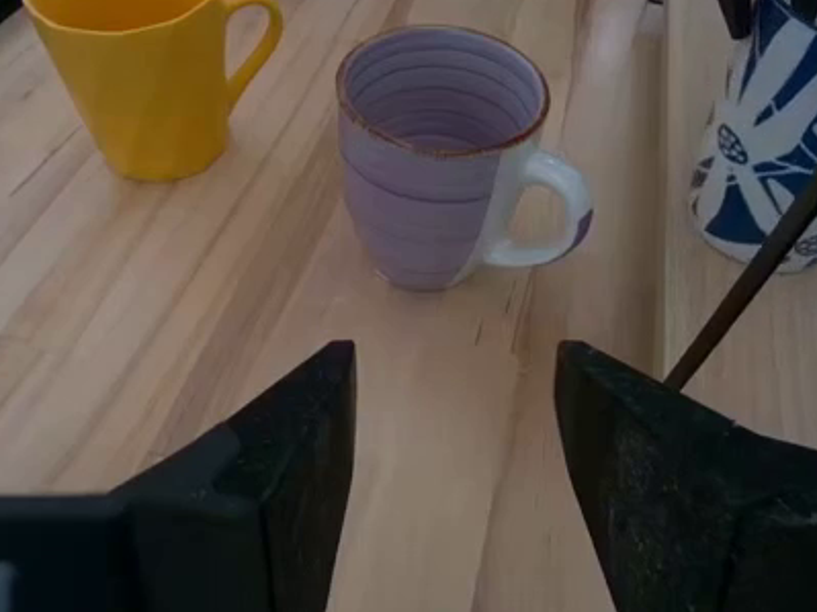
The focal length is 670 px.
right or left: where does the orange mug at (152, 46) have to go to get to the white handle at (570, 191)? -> Right
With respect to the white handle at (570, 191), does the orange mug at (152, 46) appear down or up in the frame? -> Up
